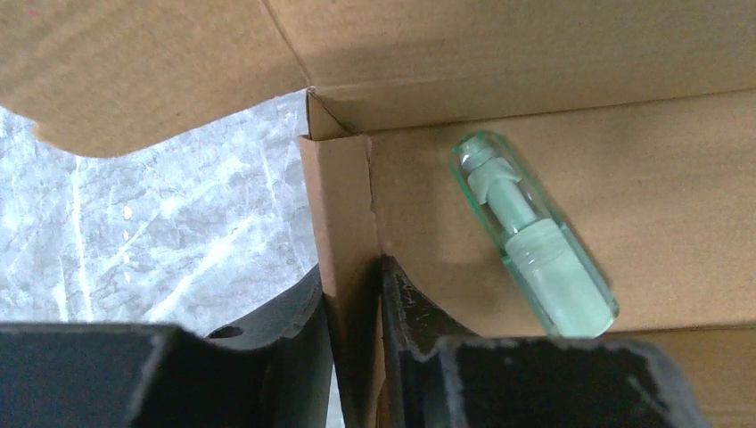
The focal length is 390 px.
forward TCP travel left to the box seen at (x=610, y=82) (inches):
0.6
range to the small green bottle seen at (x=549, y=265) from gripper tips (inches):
2.7
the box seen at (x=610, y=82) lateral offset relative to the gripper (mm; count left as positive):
-70
